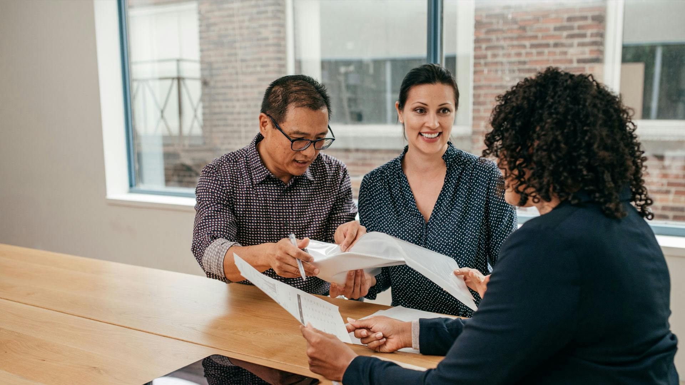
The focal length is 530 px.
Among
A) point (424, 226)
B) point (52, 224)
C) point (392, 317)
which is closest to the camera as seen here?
point (392, 317)

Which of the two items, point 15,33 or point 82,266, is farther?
point 15,33

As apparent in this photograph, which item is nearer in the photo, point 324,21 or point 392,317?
point 392,317

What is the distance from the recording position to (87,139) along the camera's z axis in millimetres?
3912

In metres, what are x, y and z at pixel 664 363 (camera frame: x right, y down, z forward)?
(0.52, 0.27, 0.84)

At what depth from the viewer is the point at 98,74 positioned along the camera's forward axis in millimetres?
3775

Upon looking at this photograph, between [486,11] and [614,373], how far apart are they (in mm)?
2523

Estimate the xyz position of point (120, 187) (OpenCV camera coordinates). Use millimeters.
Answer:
(-1701, -37, 4035)

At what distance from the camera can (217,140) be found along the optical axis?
3932 millimetres

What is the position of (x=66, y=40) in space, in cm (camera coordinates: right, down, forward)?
(-202, -111, 385)

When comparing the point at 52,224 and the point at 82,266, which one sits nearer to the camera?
the point at 82,266

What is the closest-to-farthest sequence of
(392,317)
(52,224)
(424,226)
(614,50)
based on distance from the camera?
(392,317)
(424,226)
(614,50)
(52,224)

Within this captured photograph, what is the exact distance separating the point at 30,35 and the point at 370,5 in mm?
2629

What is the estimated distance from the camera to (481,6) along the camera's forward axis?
2947 millimetres

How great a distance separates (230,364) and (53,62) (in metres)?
3.57

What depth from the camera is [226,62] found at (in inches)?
151

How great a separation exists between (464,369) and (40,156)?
167 inches

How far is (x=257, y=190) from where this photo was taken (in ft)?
6.29

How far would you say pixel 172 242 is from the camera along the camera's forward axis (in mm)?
3752

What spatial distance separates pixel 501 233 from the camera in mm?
1841

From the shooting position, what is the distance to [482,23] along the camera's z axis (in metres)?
2.95

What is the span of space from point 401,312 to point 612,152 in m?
0.83

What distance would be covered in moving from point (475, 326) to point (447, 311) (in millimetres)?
1036
